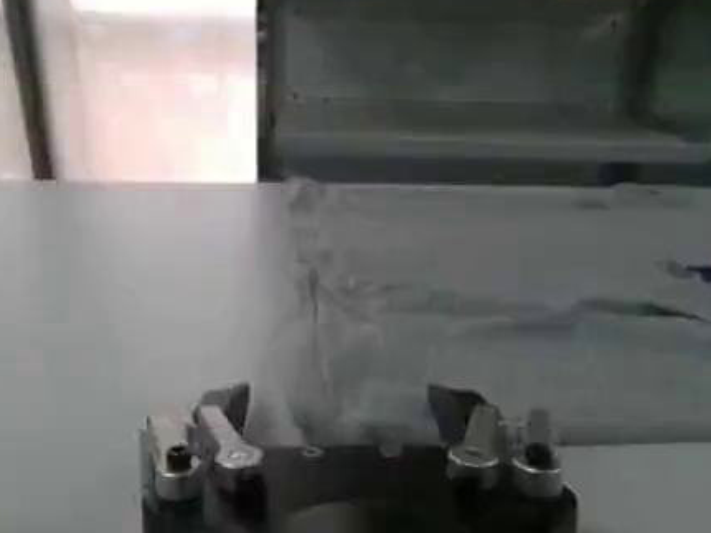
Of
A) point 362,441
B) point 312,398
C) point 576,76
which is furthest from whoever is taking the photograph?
point 576,76

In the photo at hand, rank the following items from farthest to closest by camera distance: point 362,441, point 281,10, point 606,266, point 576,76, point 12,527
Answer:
point 576,76 → point 281,10 → point 606,266 → point 362,441 → point 12,527

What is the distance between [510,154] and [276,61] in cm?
62.1

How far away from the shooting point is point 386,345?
283 millimetres

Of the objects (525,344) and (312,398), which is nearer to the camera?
(312,398)

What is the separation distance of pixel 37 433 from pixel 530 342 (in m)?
0.24

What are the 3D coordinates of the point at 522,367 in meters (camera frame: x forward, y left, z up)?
(0.275, -0.081, -0.049)

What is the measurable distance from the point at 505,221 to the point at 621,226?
9.6cm

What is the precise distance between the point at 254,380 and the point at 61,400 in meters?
0.08

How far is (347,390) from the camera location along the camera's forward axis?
24.6 centimetres

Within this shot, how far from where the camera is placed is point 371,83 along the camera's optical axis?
1384 millimetres

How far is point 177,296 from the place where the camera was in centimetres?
31.6

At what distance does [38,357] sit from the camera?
25.0cm

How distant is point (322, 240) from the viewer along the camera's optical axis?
40.7cm

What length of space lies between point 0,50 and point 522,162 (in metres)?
1.49

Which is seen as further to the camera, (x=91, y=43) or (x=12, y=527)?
(x=91, y=43)

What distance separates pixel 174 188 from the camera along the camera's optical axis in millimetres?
500

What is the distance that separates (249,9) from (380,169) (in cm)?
56.4

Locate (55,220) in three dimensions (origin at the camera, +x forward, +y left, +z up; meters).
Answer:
(0.413, 0.239, 0.037)

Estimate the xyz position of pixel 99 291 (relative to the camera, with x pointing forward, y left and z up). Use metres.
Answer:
(0.313, 0.153, -0.015)

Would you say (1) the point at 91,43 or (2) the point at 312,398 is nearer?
(2) the point at 312,398

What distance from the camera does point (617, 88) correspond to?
4.816ft

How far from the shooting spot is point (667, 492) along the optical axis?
0.21 m
